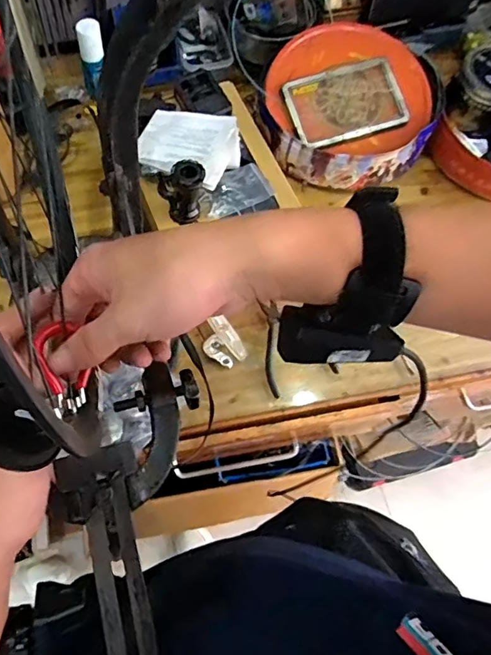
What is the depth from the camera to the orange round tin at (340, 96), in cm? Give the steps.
Edge pixels: (260, 107), (443, 107)
Actual size across the view ≈ 30.4 cm
Size in pixels = 443 − 260 = 183 px
Focal length ≈ 500 px
Depth = focal length × actual size ÷ size in pixels = 500 × 30.4 ÷ 183 = 83.1 cm
